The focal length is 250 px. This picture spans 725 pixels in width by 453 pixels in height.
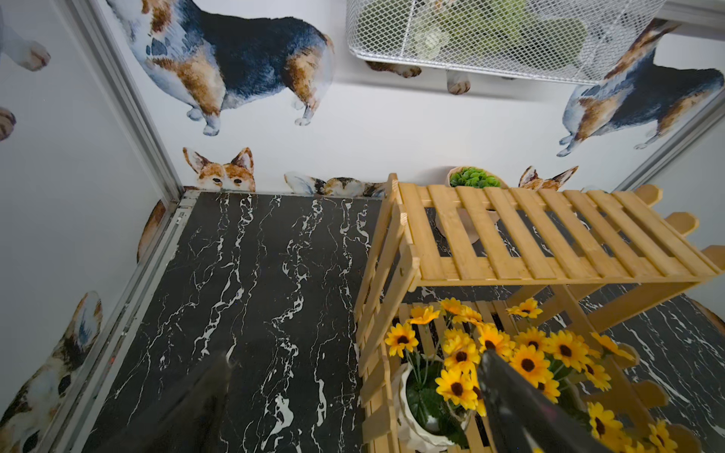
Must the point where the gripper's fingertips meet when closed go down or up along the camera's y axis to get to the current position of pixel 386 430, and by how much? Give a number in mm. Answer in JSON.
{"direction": "down", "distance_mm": 131}

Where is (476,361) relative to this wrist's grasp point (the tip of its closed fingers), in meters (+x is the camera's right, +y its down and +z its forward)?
(0.115, 0.074, 0.144)

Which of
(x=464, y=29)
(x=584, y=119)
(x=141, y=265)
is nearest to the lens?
(x=464, y=29)

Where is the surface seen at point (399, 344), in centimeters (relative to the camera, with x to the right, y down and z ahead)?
(4.8, 12.3, 26.9)

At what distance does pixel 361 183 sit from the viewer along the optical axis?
0.634m

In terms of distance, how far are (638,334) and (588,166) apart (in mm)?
384

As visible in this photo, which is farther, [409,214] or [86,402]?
[86,402]

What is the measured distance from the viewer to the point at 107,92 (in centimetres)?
40.5

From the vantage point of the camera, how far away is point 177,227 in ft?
1.721

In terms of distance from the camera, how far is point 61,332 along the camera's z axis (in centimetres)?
35.2

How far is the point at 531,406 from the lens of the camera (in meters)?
0.070

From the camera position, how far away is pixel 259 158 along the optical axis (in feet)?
1.838

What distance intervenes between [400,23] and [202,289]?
0.487m

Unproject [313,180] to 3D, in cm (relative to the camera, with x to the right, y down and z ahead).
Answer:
(-10.1, -9.3, 61.5)

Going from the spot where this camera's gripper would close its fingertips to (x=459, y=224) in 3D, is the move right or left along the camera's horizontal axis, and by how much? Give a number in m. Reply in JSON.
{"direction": "right", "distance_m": 0.089}

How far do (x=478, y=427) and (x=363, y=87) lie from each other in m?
0.539

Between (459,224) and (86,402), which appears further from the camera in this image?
(86,402)

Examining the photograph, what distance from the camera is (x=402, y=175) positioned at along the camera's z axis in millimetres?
625

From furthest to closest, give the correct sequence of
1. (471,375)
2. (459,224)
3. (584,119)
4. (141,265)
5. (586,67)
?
(584,119) > (141,265) > (586,67) > (471,375) > (459,224)

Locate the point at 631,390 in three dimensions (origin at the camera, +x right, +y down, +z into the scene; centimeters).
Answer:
(30.2, 17.3, 27.5)

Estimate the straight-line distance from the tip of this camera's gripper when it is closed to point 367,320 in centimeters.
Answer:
25.4

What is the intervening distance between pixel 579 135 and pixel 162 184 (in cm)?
95.4

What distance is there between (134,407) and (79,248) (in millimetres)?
229

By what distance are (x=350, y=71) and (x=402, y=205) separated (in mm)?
351

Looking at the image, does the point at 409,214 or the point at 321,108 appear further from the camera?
the point at 321,108

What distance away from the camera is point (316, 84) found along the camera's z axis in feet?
1.527

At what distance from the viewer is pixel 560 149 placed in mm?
614
